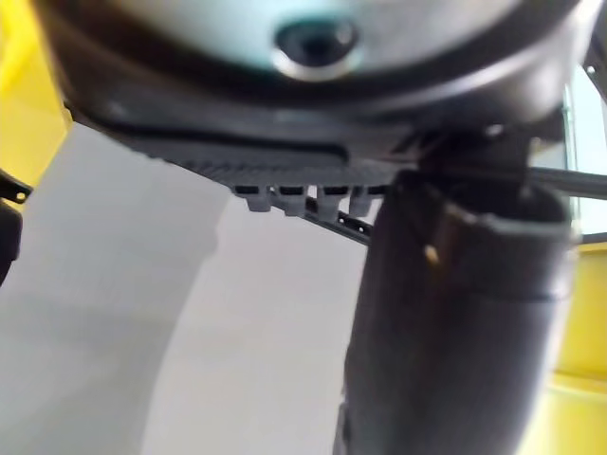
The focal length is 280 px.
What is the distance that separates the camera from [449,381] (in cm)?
5.0

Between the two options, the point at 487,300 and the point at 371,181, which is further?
the point at 371,181

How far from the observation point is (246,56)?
0.161 feet

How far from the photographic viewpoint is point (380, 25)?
1.79 inches

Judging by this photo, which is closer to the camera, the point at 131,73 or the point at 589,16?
the point at 131,73

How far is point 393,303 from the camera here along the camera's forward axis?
5.6cm

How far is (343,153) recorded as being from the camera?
6.1cm

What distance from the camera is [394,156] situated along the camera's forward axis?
0.061m

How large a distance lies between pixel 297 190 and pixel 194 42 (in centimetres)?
7.8

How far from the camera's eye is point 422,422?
54 mm

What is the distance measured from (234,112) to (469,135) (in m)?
0.046

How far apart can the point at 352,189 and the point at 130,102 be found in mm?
63

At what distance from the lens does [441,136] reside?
5.6 centimetres

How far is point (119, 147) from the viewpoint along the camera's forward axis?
0.685 m

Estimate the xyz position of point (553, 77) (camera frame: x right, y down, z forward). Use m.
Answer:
(0.044, -0.031, 0.051)

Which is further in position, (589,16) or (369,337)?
(589,16)

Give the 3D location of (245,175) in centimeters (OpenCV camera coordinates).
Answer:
(-1.9, -1.8, 7.5)

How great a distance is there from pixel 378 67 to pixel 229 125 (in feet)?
0.099

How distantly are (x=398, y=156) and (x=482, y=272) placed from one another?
0.029 meters

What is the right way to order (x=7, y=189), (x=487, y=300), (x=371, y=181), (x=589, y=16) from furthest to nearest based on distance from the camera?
(x=7, y=189) → (x=589, y=16) → (x=371, y=181) → (x=487, y=300)

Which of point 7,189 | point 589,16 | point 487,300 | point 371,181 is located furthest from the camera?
point 7,189

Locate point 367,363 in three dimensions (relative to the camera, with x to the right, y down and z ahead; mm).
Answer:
(11, 26, 62)

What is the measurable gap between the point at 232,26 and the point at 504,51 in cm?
4.6
